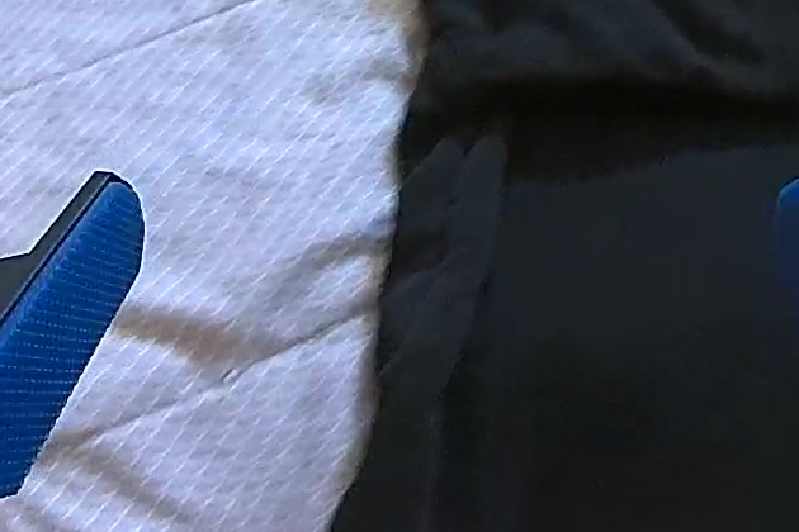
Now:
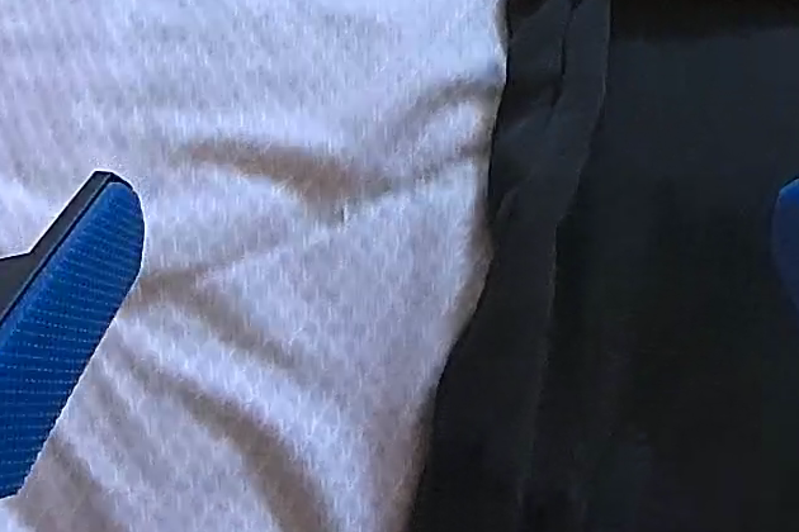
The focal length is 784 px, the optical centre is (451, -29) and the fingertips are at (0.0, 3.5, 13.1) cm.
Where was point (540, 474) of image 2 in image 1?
out of view
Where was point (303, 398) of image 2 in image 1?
out of view
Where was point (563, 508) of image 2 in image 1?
out of view
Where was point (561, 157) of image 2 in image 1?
[444, 322]
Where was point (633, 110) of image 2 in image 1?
[525, 262]
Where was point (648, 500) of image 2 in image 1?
out of view
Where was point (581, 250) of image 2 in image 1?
[468, 410]
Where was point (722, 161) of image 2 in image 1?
[621, 308]
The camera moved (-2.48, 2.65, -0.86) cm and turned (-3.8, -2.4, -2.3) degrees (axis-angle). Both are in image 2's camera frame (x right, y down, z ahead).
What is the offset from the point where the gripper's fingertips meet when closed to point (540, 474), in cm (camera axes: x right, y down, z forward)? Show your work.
Same point in image 1: out of view, so can't triangulate
Estimated depth ≈ 14.4 cm
Right of the camera ≈ 1.9 cm
Down from the camera ≈ 11.0 cm
From the fingertips = (right, down, depth) − fingertips = (1.9, 11.0, 14.4) − (0.0, 3.5, 13.1) = (1.9, 7.5, 1.3) cm
Between the fingers? no
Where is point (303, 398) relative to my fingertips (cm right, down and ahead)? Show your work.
Same point in image 1: out of view, so can't triangulate
Estimated depth ≈ 16.0 cm
Right of the camera ≈ -3.4 cm
Down from the camera ≈ 9.9 cm
From the fingertips = (right, down, depth) − fingertips = (-3.4, 9.9, 16.0) − (0.0, 3.5, 13.1) = (-3.4, 6.4, 2.9) cm
Between the fingers? no
